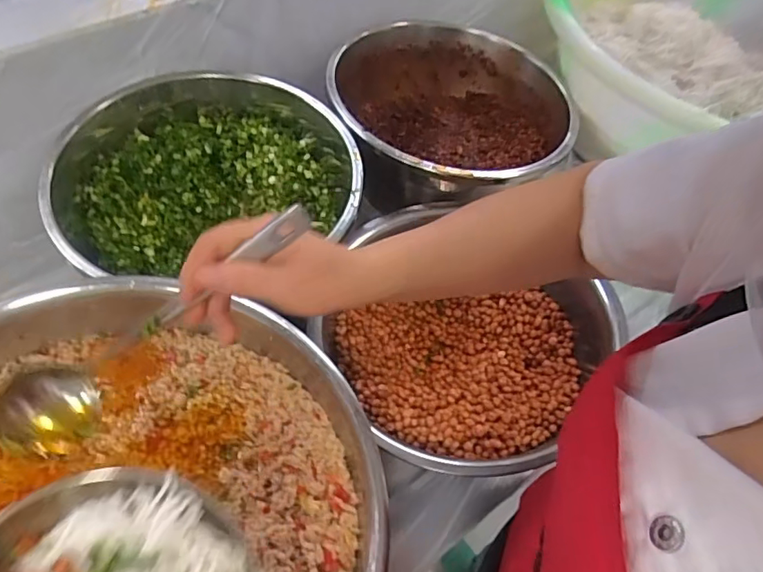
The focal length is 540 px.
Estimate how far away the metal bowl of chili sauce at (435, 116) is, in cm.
80.2
